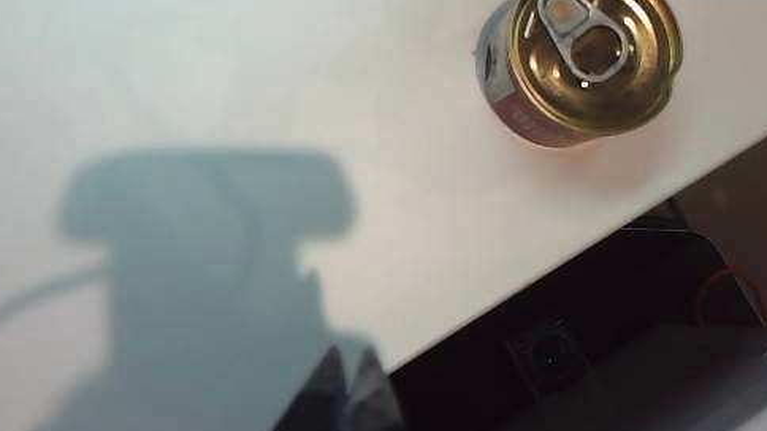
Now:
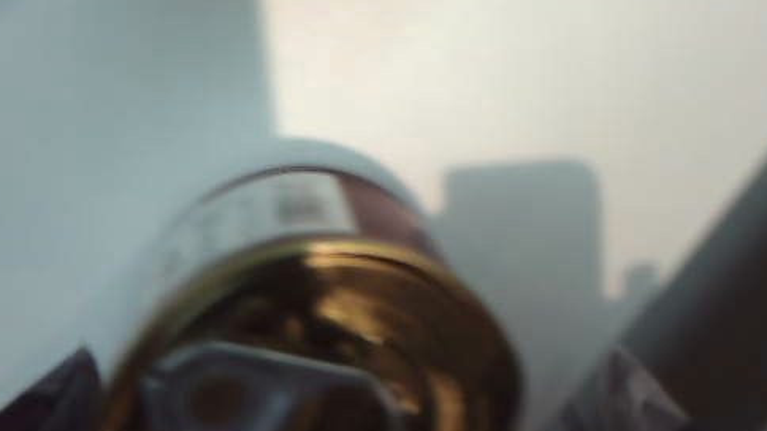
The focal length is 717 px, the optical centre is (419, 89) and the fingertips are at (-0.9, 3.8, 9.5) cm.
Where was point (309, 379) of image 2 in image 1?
[597, 18]
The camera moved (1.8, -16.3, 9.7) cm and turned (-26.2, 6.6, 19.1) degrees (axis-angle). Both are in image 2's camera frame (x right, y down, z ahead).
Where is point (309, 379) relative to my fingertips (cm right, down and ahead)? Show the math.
Match in image 1: (597, 18)
Lens distortion: small
Without the rotation = (597, 18) rotated by (26.2, -6.6, -19.1) degrees = (437, -398)
Disparity in y = -398 - 379 = -777 px
Pixels from centre = -398 - 89 = -487 px
Depth = (focal length * move down - pixels from centre * move ahead) / disparity = (717 * (-16.3) - (-487) * 9.7) / (-777) = (-11687.1 - (-4723.9)) / (-777) = -6963.2 / (-777) = 9.0 cm
Right of the camera = (x - centre x) * depth / focal length = (309 - 419) * 9.0 / 717 = -1.4 cm
Down from the camera = (y - centre y) * depth / focal length = (379 - 89) * 9.0 / 717 = 3.6 cm
From the fingertips = (right, down, depth) - fingertips = (-1.4, 3.6, 9.0) - (-0.9, 3.8, 9.5) = (-0.5, -0.2, -0.5) cm
Would the fingertips close on that exact spot? yes
